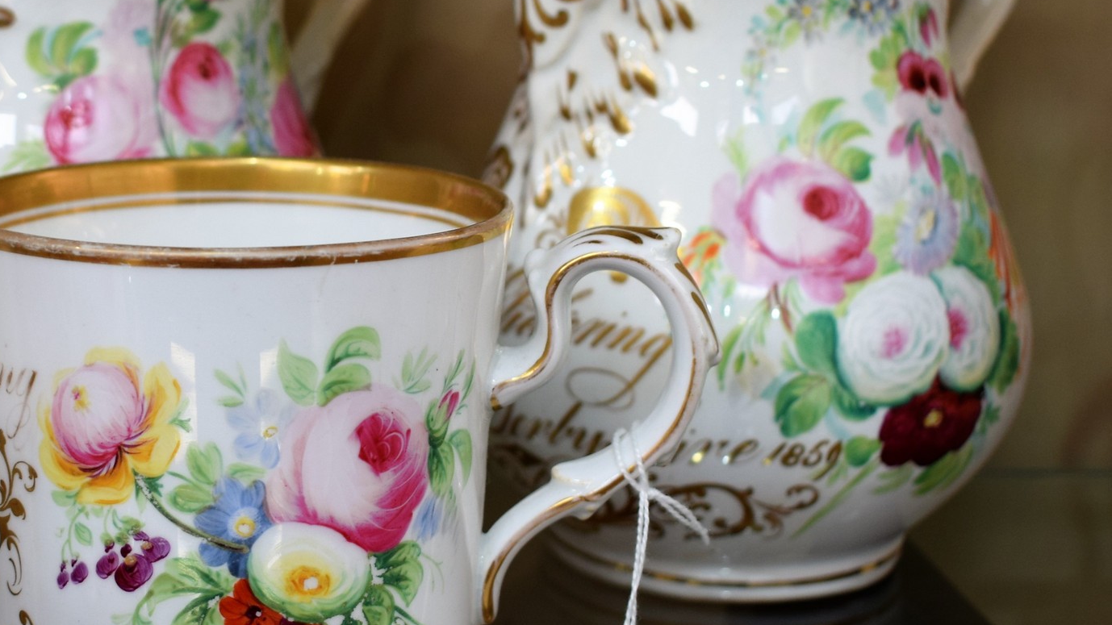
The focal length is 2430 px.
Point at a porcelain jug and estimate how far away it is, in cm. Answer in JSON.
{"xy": [764, 155], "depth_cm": 49.7}
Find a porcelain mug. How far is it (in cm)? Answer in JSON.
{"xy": [258, 477], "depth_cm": 41.0}
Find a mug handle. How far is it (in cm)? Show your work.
Position in the image: (549, 356)
Opposite edges: (485, 623), (655, 230)
Span in pixels = √((655 - 485)² + (623 - 230)²) = 428 px
Real span ≈ 7.8 cm
Distance from the camera = focal length · real span / span in pixels = 2430 · 7.8 / 428 = 44.3 cm
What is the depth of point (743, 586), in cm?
52.8
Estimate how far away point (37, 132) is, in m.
0.508
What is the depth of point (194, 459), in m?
0.410
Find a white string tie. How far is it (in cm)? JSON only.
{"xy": [641, 554], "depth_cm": 43.7}
